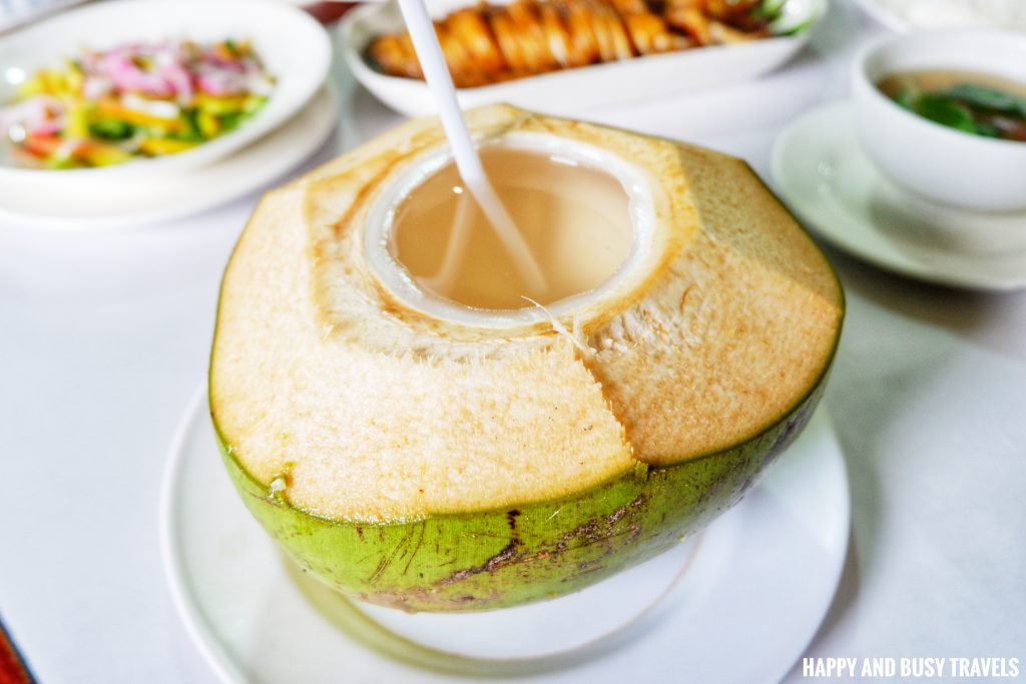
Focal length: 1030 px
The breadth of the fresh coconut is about 18.0 centimeters.
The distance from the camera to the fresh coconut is 28.4 centimeters.
